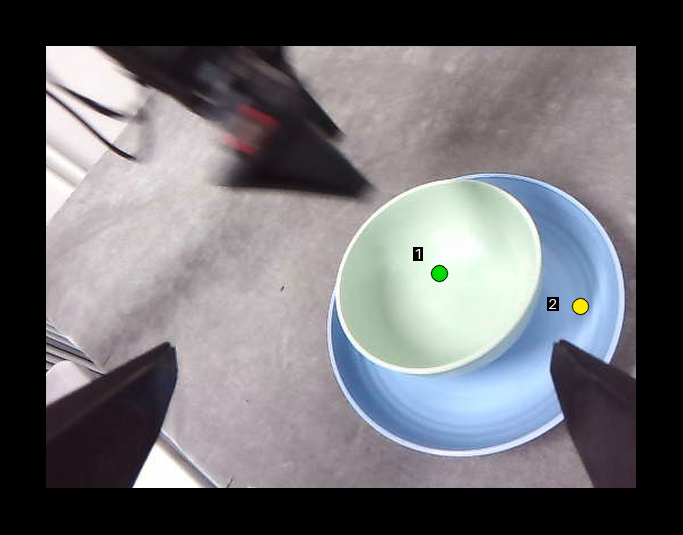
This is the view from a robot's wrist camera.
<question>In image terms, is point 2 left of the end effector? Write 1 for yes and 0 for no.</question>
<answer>0</answer>
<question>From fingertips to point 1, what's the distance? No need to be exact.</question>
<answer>I'd put it at 257 millimetres.</answer>
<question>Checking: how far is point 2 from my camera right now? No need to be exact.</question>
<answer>Somewhere near 319 millimetres.</answer>
